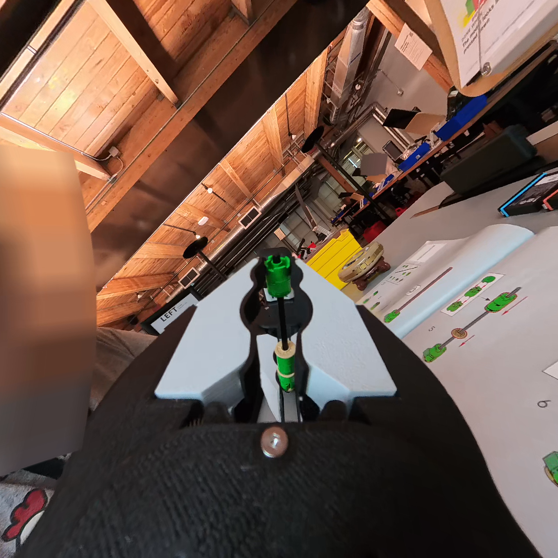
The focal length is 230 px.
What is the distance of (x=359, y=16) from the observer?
3233 mm

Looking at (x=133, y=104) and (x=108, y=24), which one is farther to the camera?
(x=133, y=104)

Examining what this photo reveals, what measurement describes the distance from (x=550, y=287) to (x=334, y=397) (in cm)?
18.9

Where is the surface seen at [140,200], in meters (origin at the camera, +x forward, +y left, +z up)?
(3.044, 1.801, 1.018)

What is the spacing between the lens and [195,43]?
2705 millimetres

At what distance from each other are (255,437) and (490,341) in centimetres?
18.3

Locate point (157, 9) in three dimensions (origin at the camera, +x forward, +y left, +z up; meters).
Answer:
(2.200, 1.143, 2.533)

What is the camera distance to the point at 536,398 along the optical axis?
11.5cm

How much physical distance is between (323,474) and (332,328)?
45 millimetres

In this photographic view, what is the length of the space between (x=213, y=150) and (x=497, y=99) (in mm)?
2678

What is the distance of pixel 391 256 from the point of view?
493mm

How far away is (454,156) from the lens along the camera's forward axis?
286.1cm

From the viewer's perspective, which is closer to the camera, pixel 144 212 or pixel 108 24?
pixel 108 24

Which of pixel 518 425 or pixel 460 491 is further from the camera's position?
pixel 518 425

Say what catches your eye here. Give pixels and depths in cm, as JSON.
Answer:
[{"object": "green cylinder", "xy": [277, 279], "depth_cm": 13.7}]

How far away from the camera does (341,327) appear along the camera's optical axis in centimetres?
8.4

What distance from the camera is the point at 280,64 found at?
2.739 m

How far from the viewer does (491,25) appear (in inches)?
9.65
